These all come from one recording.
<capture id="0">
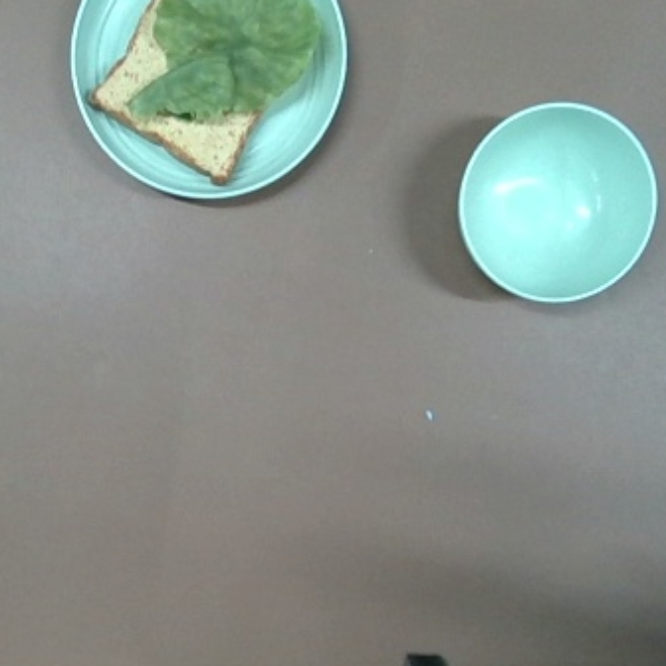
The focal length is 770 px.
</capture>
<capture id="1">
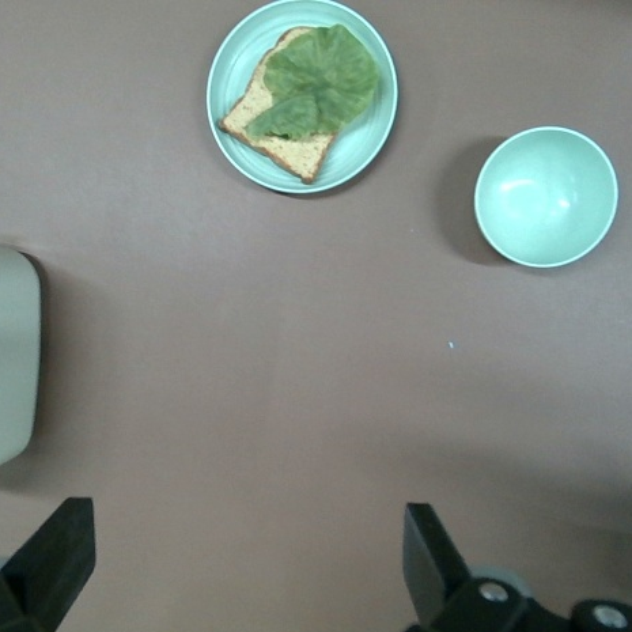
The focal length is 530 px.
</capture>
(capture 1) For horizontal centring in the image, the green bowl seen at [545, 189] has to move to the left.
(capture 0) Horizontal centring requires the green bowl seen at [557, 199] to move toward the left.
